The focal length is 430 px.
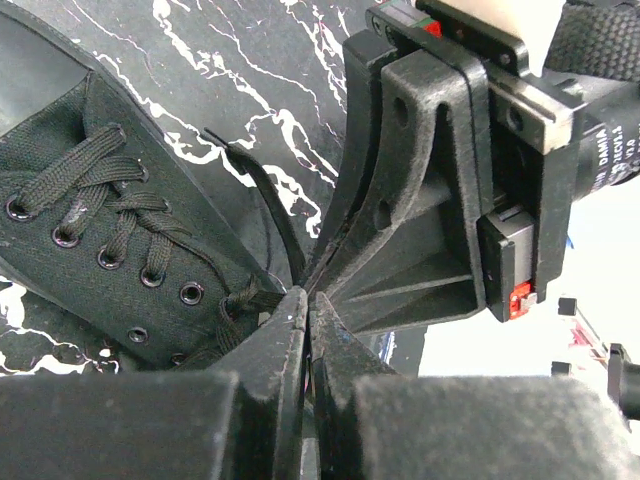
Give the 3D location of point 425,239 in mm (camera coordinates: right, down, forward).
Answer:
(37, 0, 152)

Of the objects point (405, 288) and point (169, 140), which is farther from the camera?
point (169, 140)

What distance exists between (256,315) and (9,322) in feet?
0.329

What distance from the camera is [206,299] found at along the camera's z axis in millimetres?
175

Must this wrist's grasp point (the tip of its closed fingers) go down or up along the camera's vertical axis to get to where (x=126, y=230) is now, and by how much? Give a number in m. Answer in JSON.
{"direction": "up", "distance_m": 0.023}

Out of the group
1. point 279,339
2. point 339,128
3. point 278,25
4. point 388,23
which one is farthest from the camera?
point 339,128

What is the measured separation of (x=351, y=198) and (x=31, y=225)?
0.110 meters

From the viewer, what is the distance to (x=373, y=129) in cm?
13.2

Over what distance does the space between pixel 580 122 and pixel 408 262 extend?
0.076 meters

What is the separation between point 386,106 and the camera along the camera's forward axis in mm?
117

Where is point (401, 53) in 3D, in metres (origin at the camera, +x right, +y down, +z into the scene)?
(0.024, -0.054, 0.126)

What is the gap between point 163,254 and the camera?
16.6cm

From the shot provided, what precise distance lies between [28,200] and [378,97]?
118mm

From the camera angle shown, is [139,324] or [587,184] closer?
[587,184]

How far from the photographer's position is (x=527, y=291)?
0.498ft

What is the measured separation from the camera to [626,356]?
0.877 metres

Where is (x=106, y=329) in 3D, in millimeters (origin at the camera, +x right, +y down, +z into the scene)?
(-84, 35, 167)

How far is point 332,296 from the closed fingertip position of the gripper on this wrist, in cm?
1.3

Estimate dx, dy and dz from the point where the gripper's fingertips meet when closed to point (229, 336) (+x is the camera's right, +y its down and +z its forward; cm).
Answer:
(-3.2, 2.0, 2.5)

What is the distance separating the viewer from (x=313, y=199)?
0.996 feet

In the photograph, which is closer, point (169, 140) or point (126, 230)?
point (126, 230)

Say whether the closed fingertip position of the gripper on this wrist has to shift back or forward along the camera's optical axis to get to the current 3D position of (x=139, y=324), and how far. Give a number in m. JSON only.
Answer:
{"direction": "forward", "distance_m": 0.019}

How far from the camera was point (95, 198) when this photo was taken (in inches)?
6.05

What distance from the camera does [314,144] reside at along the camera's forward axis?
1.005 ft

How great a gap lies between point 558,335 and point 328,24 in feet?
2.059

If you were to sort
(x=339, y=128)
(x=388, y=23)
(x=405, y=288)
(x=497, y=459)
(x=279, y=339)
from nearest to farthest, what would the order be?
(x=497, y=459) < (x=279, y=339) < (x=388, y=23) < (x=405, y=288) < (x=339, y=128)

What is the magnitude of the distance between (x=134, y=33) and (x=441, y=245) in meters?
0.183
